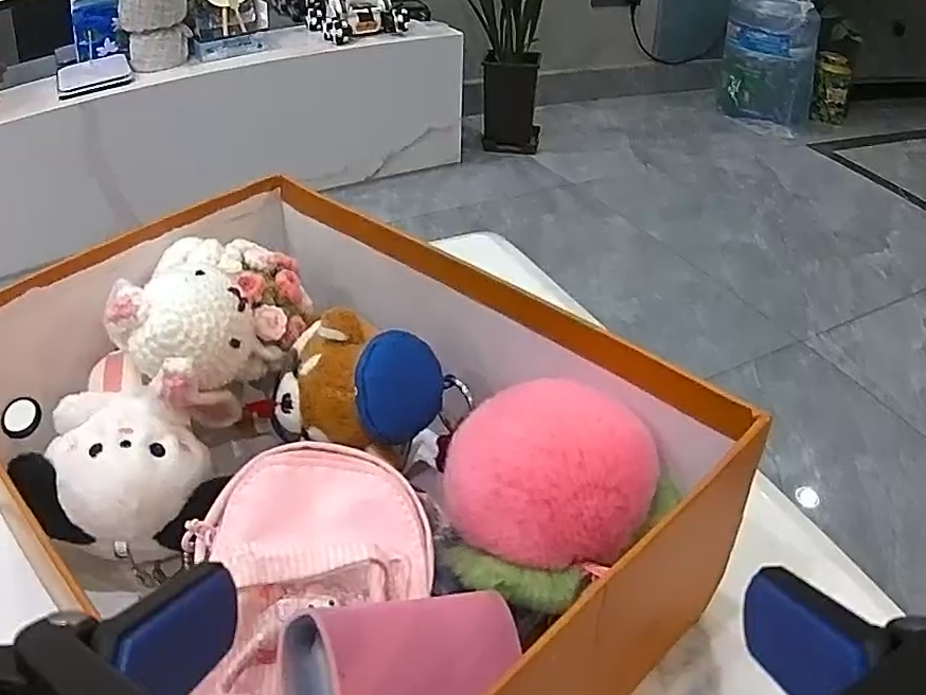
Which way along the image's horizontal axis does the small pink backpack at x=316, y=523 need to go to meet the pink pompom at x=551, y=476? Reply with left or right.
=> Right.
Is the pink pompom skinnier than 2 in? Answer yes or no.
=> No.
